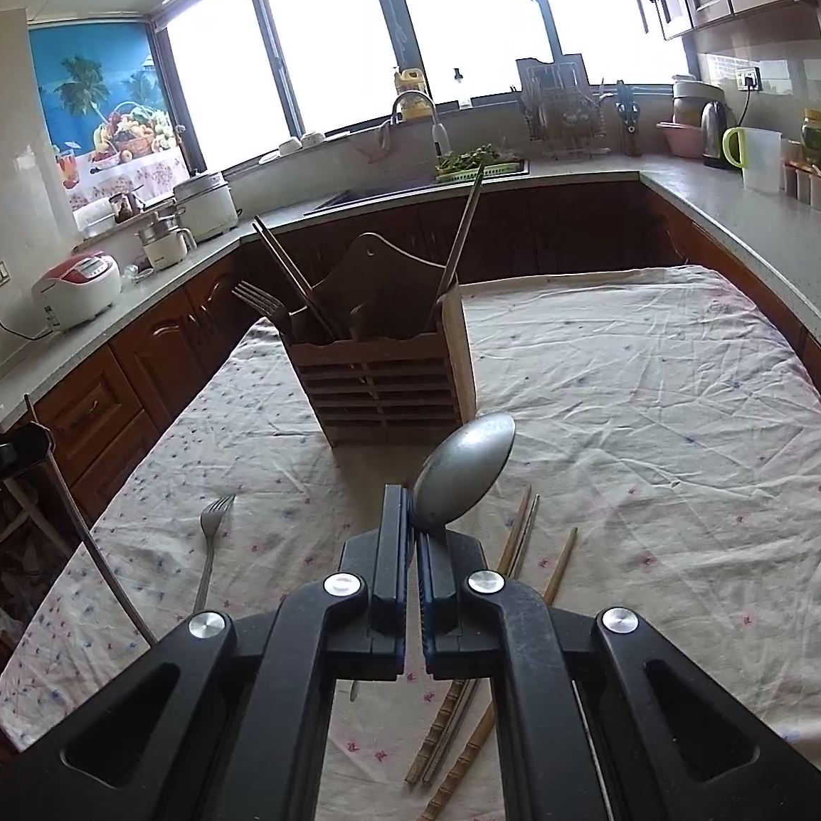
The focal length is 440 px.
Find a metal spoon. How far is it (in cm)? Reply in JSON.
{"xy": [462, 473], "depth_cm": 10.2}
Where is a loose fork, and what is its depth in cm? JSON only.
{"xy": [210, 536], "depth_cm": 35.9}
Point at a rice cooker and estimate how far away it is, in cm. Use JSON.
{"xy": [75, 288], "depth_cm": 106.6}
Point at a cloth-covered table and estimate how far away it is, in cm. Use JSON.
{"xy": [680, 430], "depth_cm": 33.3}
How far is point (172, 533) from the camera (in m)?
0.378
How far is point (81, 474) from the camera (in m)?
0.922
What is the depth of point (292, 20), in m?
1.615
